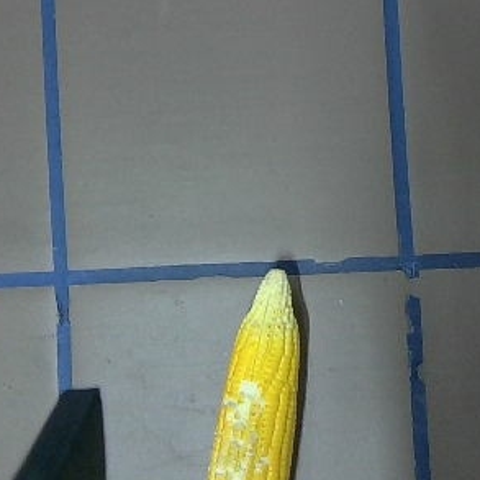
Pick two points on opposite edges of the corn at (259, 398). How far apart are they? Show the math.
Physical span ≈ 4.5 cm
Edge pixels: (223, 393), (294, 403)
Apparent span = √((294 − 223)² + (403 − 393)²) = 72 px
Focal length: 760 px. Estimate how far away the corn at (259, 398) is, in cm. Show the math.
Depth = focal length × physical span ÷ apparent span = 760 × 4.5 ÷ 72 = 47.5 cm
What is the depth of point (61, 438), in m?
0.125
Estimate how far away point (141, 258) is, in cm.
52.3
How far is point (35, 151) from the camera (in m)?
0.532
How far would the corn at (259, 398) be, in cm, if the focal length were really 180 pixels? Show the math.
Depth = focal length × physical span ÷ apparent span = 180 × 4.5 ÷ 72 = 11.2 cm
